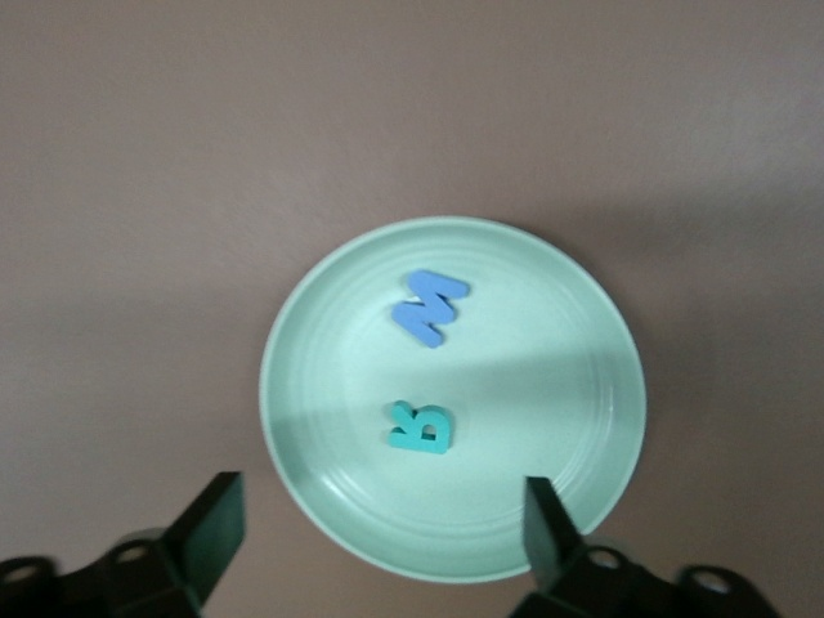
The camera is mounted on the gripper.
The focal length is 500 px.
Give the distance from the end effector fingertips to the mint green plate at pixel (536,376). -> 0.132 metres
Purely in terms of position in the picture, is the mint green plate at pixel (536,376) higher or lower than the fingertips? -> higher
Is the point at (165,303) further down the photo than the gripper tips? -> no
